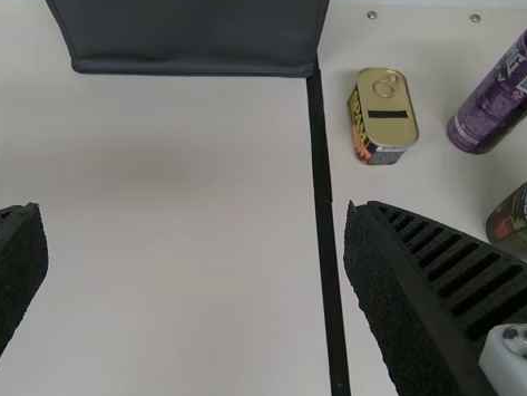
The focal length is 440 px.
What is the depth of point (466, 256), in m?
0.087
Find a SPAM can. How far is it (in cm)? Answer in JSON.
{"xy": [386, 131], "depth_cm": 45.5}
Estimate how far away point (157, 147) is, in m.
0.496
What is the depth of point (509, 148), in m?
0.503
